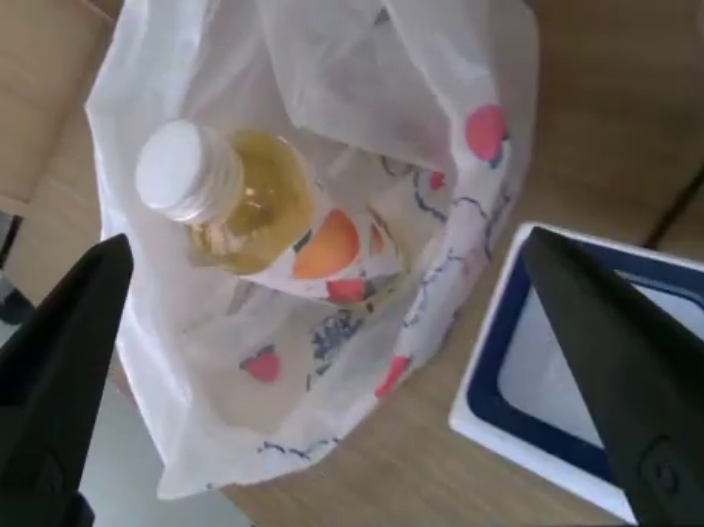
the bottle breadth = 5.9 centimetres
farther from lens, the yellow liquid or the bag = the bag
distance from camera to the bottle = 20.6 centimetres
